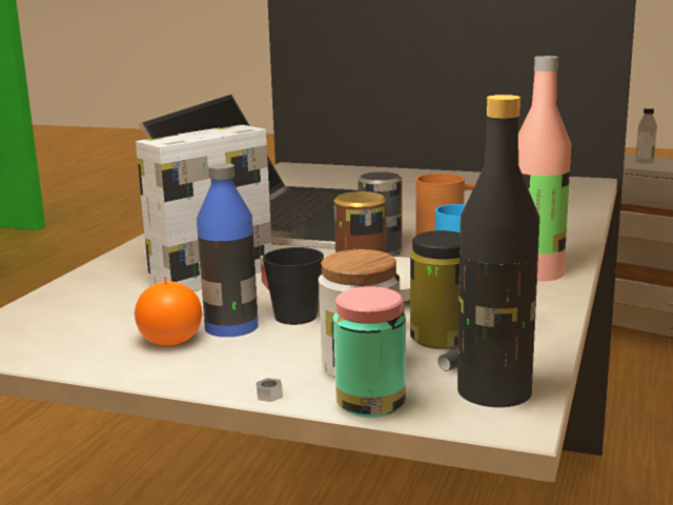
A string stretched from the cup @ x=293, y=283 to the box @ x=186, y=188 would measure 21.8 cm.
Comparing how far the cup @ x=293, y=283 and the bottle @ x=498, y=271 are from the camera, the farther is the cup.
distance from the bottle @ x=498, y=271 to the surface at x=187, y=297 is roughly 37.9 cm
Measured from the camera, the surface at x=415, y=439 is 83.6 cm away.
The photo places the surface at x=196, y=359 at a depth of 100.8 cm.
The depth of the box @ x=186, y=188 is 117.7 cm.
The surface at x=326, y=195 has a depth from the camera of 167.4 cm.
